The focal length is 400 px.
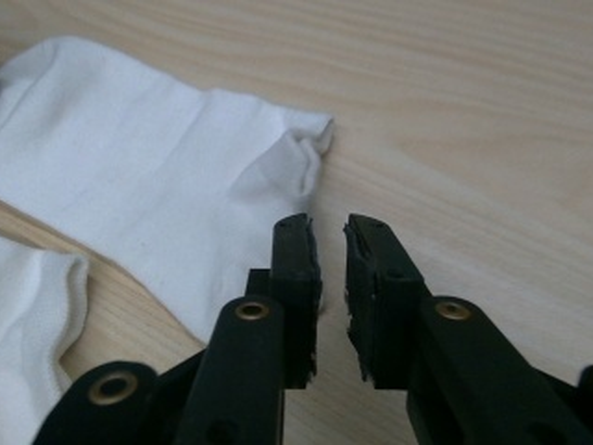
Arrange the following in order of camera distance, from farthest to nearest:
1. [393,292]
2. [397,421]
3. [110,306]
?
[110,306] > [397,421] > [393,292]

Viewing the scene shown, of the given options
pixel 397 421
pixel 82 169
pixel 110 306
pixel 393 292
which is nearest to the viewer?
pixel 393 292

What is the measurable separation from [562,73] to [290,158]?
0.119 metres

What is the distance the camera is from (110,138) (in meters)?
0.169

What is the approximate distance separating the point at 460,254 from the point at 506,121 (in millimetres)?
59

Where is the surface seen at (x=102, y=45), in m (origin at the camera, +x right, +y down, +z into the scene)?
(-0.095, -0.086, 0.194)

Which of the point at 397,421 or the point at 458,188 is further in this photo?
the point at 458,188

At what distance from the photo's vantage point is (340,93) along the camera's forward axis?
0.167 metres

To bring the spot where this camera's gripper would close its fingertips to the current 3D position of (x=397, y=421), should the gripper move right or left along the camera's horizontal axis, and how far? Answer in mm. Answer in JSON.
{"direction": "right", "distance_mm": 20}

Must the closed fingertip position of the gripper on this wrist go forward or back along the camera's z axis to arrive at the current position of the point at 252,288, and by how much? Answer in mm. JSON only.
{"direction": "back", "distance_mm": 30}

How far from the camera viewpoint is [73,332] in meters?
0.127

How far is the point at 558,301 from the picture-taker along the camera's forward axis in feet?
0.393

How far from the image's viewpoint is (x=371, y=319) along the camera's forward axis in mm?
75

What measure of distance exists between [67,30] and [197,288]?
0.575 feet

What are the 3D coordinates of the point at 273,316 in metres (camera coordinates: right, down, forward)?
(-0.004, 0.016, 0.067)

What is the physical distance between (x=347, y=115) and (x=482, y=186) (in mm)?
57

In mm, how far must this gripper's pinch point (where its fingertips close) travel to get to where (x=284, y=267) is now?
37

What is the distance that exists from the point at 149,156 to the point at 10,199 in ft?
0.188

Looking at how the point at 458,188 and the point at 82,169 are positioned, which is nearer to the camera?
the point at 458,188

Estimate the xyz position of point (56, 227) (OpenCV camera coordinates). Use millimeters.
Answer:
(-91, 2, 151)

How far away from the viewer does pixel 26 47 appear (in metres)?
0.204

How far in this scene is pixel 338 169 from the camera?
0.492ft

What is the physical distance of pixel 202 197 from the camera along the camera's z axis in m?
0.144

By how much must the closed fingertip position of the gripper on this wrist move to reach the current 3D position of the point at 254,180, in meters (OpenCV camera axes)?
(-0.021, -0.019, 0.014)

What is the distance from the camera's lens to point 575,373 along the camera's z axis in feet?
0.363

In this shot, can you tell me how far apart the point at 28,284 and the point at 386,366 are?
0.123 metres

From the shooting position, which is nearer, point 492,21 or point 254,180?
point 254,180
